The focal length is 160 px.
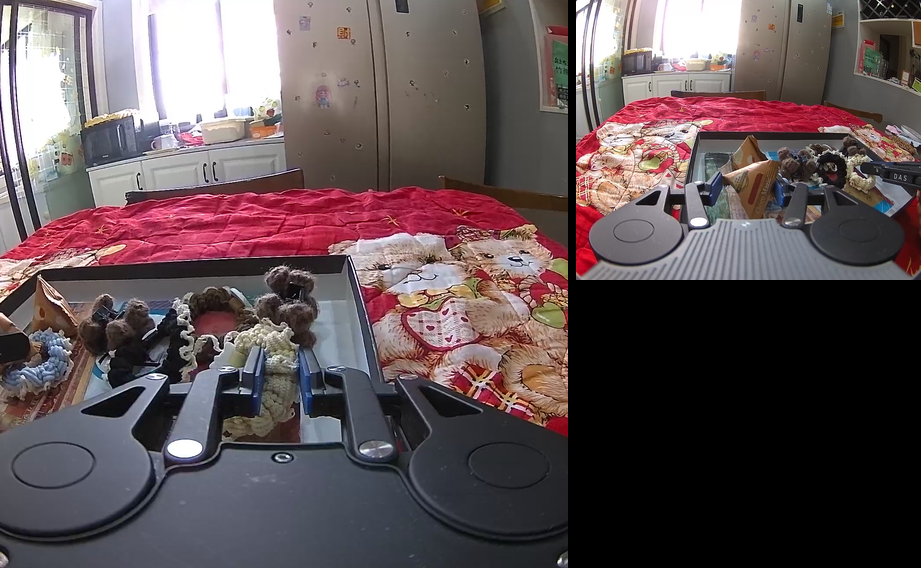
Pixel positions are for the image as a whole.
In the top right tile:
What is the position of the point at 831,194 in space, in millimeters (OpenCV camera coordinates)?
(48, 32, 82)

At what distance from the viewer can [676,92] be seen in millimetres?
664

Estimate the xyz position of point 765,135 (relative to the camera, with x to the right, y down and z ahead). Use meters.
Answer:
(0.030, -0.009, 0.277)

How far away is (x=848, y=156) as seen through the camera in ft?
0.826

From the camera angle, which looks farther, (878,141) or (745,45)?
(745,45)

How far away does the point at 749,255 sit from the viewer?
4.3 centimetres

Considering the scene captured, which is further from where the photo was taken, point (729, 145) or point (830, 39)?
point (830, 39)

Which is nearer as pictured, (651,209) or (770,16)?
(651,209)

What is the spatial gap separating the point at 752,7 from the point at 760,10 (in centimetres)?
7.6

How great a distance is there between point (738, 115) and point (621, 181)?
1.138ft

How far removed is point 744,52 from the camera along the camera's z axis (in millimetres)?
1223

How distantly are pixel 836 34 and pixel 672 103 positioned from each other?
1665mm

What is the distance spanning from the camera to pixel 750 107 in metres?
0.525

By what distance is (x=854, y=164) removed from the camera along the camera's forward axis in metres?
0.227

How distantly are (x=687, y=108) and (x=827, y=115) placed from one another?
49.6cm

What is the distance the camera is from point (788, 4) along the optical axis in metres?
1.036

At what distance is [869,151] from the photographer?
25.6cm

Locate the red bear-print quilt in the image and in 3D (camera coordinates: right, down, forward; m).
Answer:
[726,114], at (-0.062, -0.073, 0.449)
